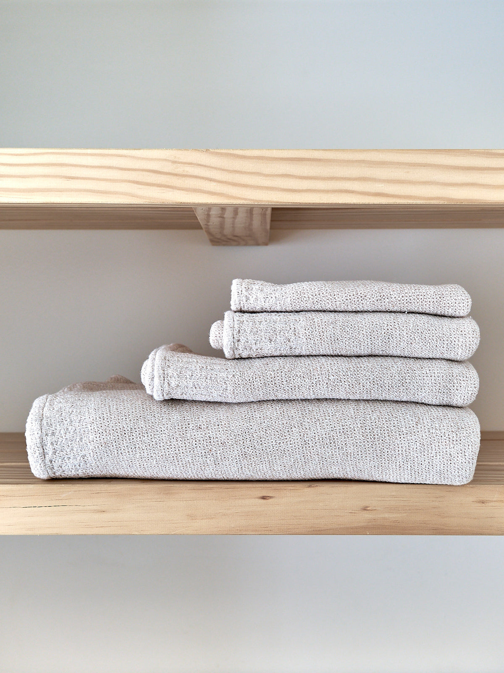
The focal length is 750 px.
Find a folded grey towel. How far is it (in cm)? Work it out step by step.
Pixel: (245, 437)
Edge pixels: (26, 430), (476, 444)
Apparent size = sqrt((476 - 26)**2 + (444 - 430)**2) = 450 px
Real size ~ 36.0 cm
Depth = focal length * real size / apparent size = 750 * 36.0 / 450 = 60.0 cm
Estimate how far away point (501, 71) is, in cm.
79.8
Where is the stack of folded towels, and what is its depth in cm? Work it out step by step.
Pixel: (285, 393)
Edge pixels: (26, 437), (470, 366)
Apparent size = sqrt((470 - 26)**2 + (437 - 366)**2) = 450 px
Real size ~ 36.0 cm
Depth = focal length * real size / apparent size = 750 * 36.0 / 450 = 60.0 cm
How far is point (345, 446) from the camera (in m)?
0.60
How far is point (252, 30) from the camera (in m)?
0.80
